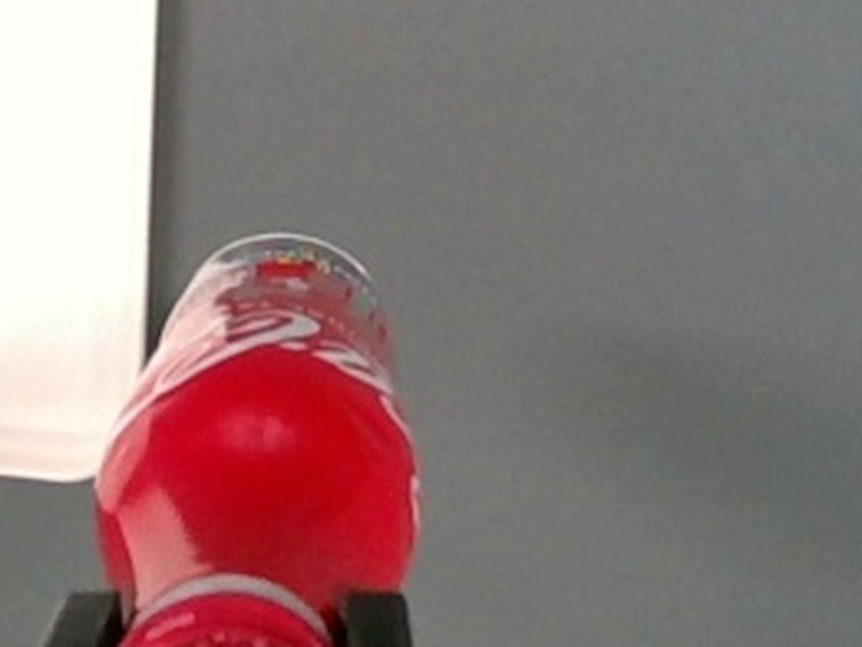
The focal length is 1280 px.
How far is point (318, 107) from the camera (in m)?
0.47
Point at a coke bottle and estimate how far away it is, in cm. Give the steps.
Position in the image: (255, 480)
Edge pixels: (108, 566), (405, 573)
Size in pixels = sqrt((405 - 108)**2 + (573 - 566)**2) = 297 px
Real size ~ 4.1 cm
Depth = focal length * real size / size in pixels = 1280 * 4.1 / 297 = 17.7 cm
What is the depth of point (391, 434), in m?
0.20
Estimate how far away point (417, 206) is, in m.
0.47
